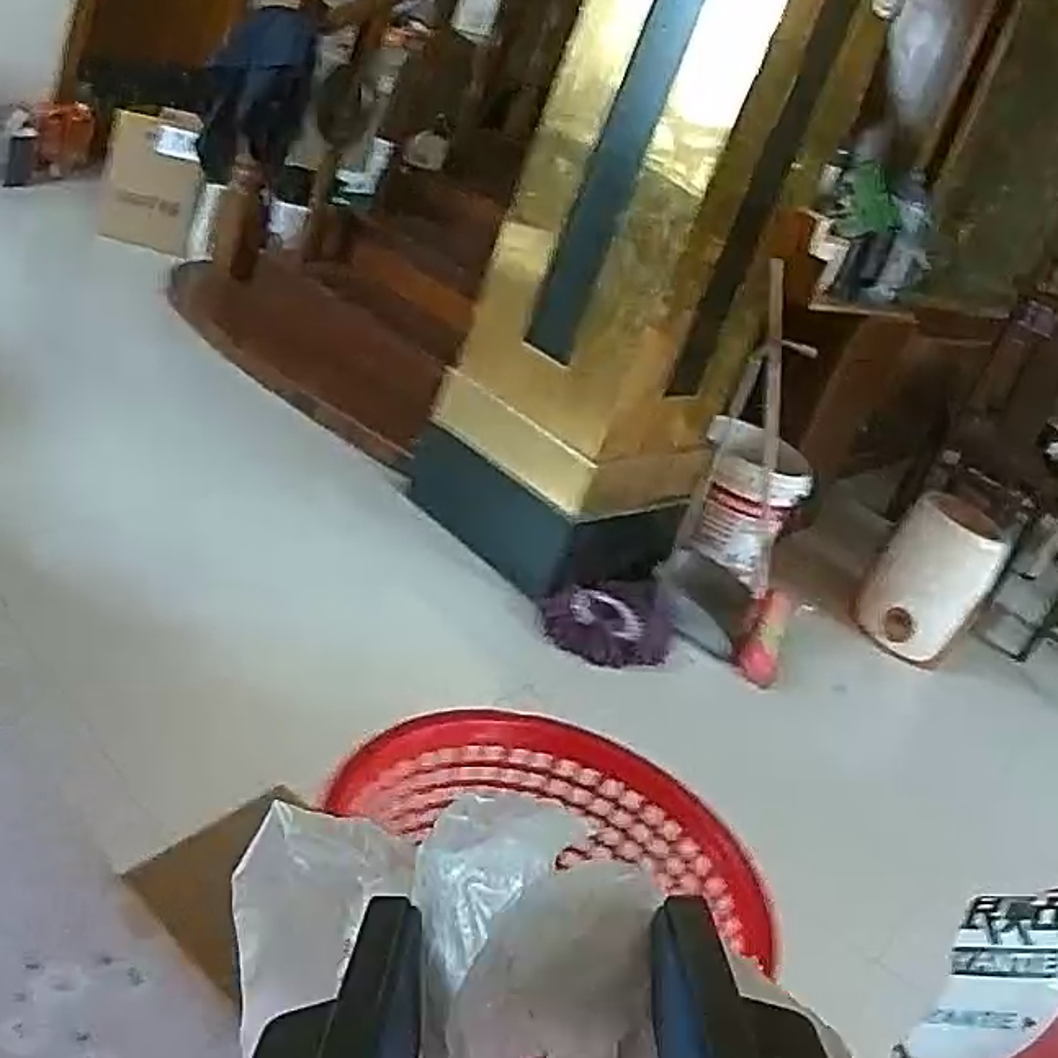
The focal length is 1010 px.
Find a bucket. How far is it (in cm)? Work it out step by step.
Position in the image: (751, 496)
Opposite edges: (705, 558), (766, 447)
Size in pixels = sqrt((766 - 705)**2 + (558 - 447)**2) = 127 px
True size ~ 30.2 cm
Distance from the camera = focal length * true size / size in pixels = 1010 * 30.2 / 127 = 240.2 cm
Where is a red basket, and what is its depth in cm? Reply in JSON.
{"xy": [424, 762], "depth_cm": 47.3}
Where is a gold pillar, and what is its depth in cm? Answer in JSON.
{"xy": [650, 237], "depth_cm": 177.8}
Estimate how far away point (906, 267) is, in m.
2.278
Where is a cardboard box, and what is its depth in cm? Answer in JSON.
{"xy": [151, 187], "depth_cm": 308.8}
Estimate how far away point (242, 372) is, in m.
2.659
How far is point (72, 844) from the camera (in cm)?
37.7
